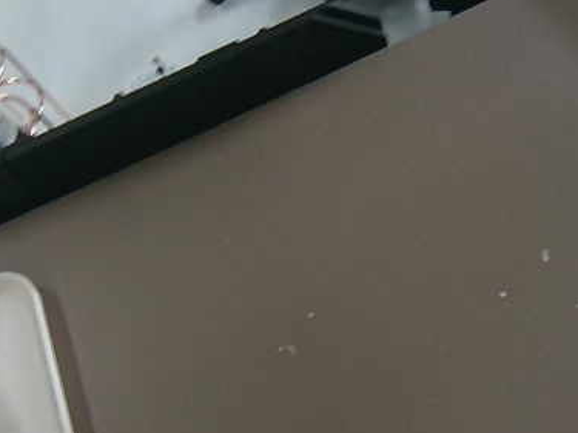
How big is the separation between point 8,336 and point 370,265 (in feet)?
0.824

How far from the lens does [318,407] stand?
1.353 feet

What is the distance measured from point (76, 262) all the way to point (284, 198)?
0.154 meters

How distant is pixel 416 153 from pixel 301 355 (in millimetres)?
151

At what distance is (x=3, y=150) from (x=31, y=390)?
179 mm

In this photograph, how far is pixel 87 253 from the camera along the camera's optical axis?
0.507 meters

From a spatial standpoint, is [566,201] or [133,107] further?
[133,107]

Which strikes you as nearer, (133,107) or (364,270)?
(364,270)

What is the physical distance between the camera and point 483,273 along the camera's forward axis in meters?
0.419

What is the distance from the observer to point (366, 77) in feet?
1.654

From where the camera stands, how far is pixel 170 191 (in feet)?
1.673

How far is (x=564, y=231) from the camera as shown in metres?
0.415

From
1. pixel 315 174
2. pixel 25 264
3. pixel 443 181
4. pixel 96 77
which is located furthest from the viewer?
pixel 96 77

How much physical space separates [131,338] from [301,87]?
0.212 meters

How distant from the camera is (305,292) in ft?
1.465

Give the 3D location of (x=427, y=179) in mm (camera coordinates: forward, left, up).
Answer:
(456, -88, 23)

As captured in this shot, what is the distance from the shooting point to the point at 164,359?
0.454 m

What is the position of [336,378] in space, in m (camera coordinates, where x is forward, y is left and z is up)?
(0.417, -0.028, -0.096)

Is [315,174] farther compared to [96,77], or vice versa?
[96,77]

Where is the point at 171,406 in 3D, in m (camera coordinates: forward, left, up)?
(0.439, 0.073, -0.117)

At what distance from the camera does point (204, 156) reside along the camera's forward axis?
1.691 feet

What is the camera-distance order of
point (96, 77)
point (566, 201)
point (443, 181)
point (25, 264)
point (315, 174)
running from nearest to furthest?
point (566, 201), point (443, 181), point (315, 174), point (25, 264), point (96, 77)

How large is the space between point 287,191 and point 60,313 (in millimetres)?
175
